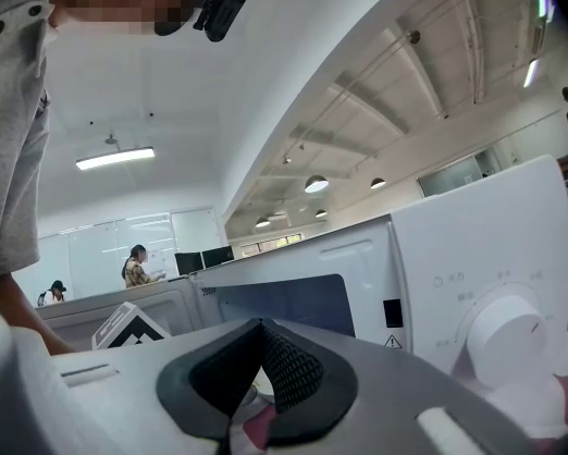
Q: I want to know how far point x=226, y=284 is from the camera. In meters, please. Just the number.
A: 0.2
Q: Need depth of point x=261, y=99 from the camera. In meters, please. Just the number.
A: 1.6
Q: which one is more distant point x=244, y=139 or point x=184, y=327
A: point x=244, y=139
